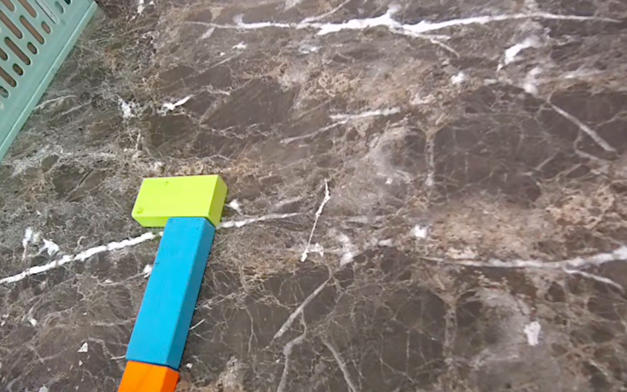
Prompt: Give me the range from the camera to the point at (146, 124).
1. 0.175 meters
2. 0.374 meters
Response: 2

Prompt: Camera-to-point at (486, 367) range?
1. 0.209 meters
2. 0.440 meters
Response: 1

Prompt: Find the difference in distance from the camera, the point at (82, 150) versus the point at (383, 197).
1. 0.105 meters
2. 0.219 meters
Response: 1

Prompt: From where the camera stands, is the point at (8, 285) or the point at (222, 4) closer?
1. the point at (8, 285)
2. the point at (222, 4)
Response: 1

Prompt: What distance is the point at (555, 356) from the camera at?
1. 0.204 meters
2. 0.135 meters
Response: 1

